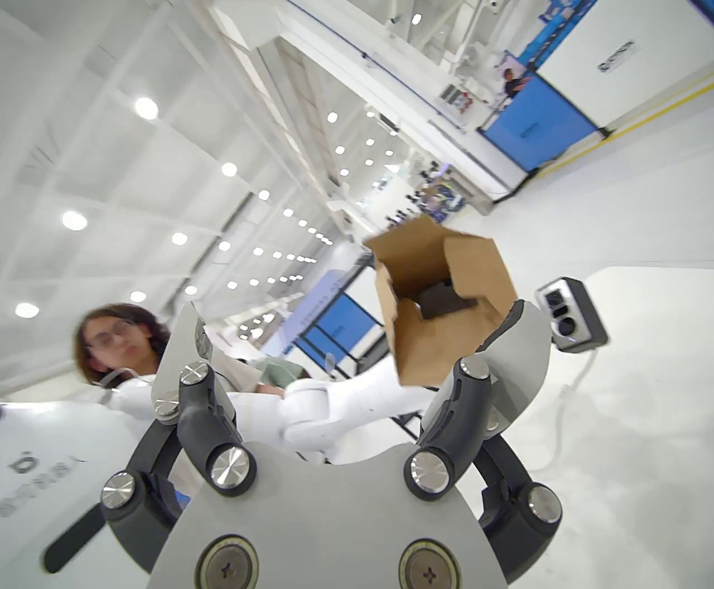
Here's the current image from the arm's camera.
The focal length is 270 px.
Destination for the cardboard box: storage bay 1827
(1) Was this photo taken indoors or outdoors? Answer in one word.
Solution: Indoors
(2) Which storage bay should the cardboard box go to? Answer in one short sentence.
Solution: The cardboard box should go to storage bay 1827.
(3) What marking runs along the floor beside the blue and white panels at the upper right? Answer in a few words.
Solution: A yellow line
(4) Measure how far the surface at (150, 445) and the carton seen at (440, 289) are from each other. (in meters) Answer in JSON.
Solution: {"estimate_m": 0.18}
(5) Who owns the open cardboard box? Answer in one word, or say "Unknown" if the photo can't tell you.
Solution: Unknown
